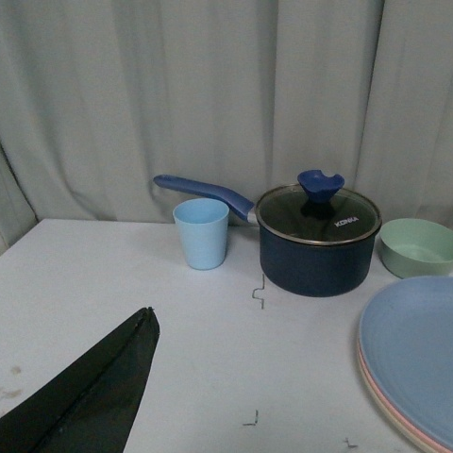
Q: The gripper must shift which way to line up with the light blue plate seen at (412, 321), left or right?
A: Compared with the jaws, the light blue plate is off to the right.
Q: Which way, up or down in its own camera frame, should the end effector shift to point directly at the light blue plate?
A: For pointing at the light blue plate, the required shift in the wrist image is down.
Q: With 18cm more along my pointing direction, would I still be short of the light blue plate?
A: Yes.
